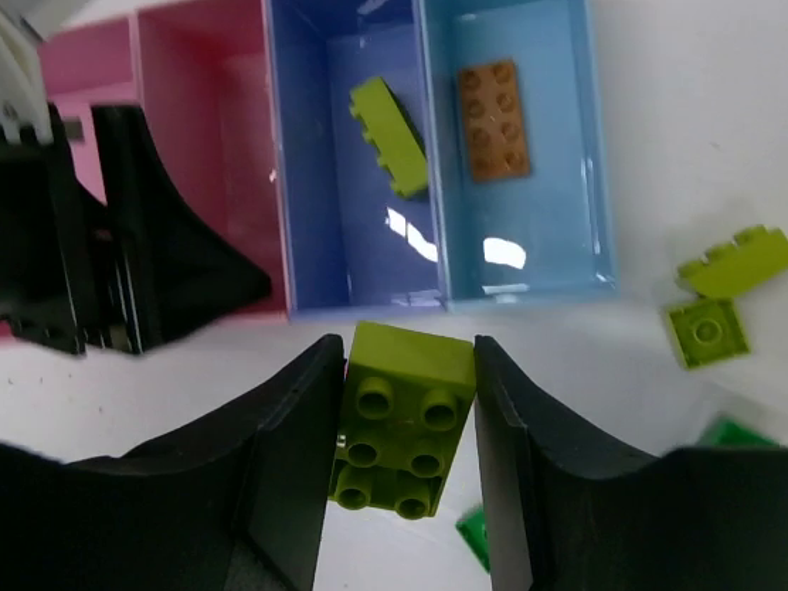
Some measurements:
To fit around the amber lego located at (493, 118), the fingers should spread 3.2 centimetres.
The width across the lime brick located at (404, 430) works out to 2.9 centimetres.
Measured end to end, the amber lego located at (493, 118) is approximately 6.5 centimetres.
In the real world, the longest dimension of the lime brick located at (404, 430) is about 4.6 centimetres.
